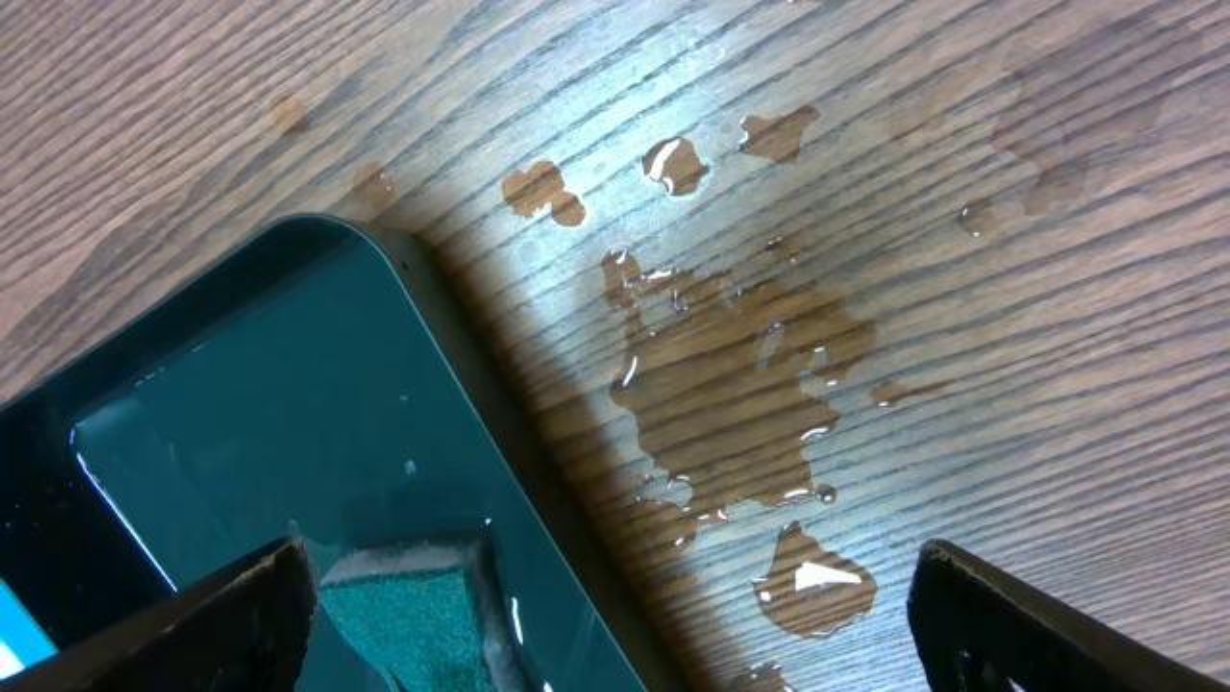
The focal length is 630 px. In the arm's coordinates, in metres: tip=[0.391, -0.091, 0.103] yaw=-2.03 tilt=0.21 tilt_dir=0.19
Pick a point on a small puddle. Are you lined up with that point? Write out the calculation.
Small puddle: at (740, 385)
Spot straight below the gripper: (654, 365)
Gap right in the picture: about 0.027 m
Gap up in the picture: about -0.005 m
Picture right, in the arm's axes = (cos(yaw), sin(yaw)) = (cos(-2.03), sin(-2.03)) = (-0.443, -0.896)
Picture up, in the arm's axes = (-sin(yaw), cos(yaw)) = (0.896, -0.443)
Move = gap right * picture right + gap up * picture up = 0.027 * (-0.443, -0.896) + (-0.005) * (0.896, -0.443) = (-0.016, -0.022) m
Goal = tip + move = (0.391, -0.091) + (-0.016, -0.022) = (0.375, -0.113) m
Distance to move = sqrt((-0.016)^2 + (-0.022)^2) = 0.027 m
Lined up (within 0.02 m)? 0.027 >= 0.02, so no
